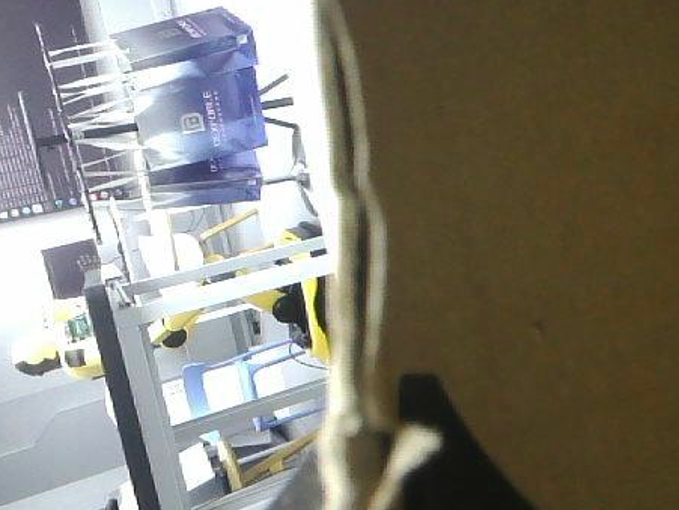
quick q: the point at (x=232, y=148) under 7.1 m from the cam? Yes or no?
yes

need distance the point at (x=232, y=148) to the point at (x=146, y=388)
The estimated distance from the point at (x=146, y=388) to the point at (x=232, y=148) is 1.37 m.

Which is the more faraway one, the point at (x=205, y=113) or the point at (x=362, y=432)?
Given the point at (x=205, y=113) and the point at (x=362, y=432), the farther one from the lens is the point at (x=205, y=113).

